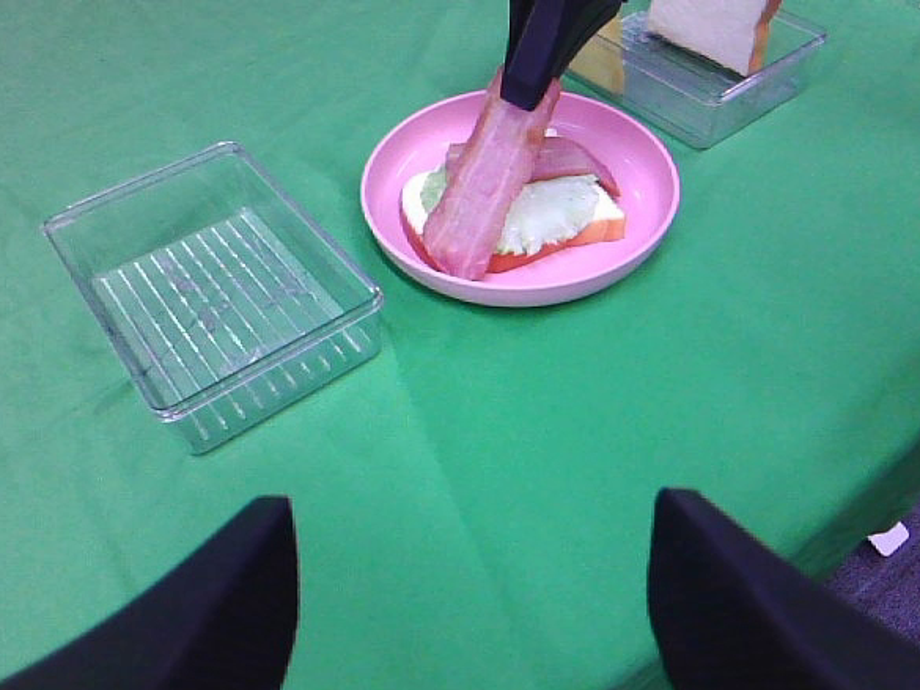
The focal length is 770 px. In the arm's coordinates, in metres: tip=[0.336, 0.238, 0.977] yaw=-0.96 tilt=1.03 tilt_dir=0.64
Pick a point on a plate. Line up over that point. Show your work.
Plate: pixel (574, 274)
Where the gripper would land: below the image
Error right in the image ≈ 0.062 m
Error up in the image ≈ 0.290 m
Image right, in the arm's axes = (cos(yaw), sin(yaw)) = (cos(-0.96), sin(-0.96)) = (0.574, -0.819)
Image up, in the arm's axes = (-sin(yaw), cos(yaw)) = (0.819, 0.574)
Move = error right × image right + error up × image up = 0.062 × (0.574, -0.819) + 0.290 × (0.819, 0.574) = (0.273, 0.116) m
Goal = tip + move = (0.336, 0.238) + (0.273, 0.116) = (0.609, 0.354) m
Length of the move = √(0.273² + 0.116²) = 0.297 m
Lined up to begin with (within 0.02 m)? 0.297 ≥ 0.02, so no
